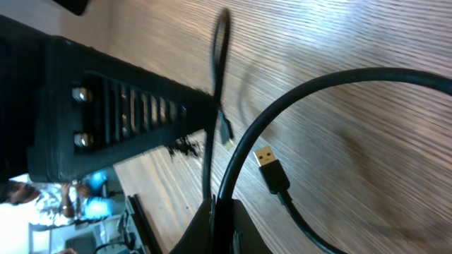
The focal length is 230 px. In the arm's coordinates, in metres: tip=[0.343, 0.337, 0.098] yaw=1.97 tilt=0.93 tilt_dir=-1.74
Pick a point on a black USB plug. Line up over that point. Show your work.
Black USB plug: pixel (272, 170)
Spot straight below the gripper: (277, 193)
Error right in the image ≈ -0.002 m
Error up in the image ≈ 0.012 m
Image right, in the arm's axes = (cos(yaw), sin(yaw)) = (cos(1.97), sin(1.97)) = (-0.389, 0.921)
Image up, in the arm's axes = (-sin(yaw), cos(yaw)) = (-0.921, -0.389)
Move = error right * image right + error up * image up = -0.002 * (-0.389, 0.921) + 0.012 * (-0.921, -0.389) = (-0.010, -0.007) m
Goal = tip + move = (0.343, 0.337) + (-0.010, -0.007) = (0.333, 0.330) m
Distance to move = sqrt((-0.010)^2 + (-0.007)^2) = 0.012 m
Lined up already (within 0.02 m)? 0.012 < 0.02, so yes
